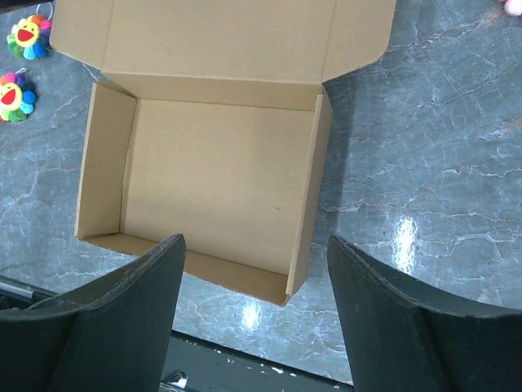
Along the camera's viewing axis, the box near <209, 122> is 37.7cm out.
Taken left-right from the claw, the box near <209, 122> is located 5.6cm left.
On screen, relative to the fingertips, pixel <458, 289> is lower.
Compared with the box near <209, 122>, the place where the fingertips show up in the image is lower.
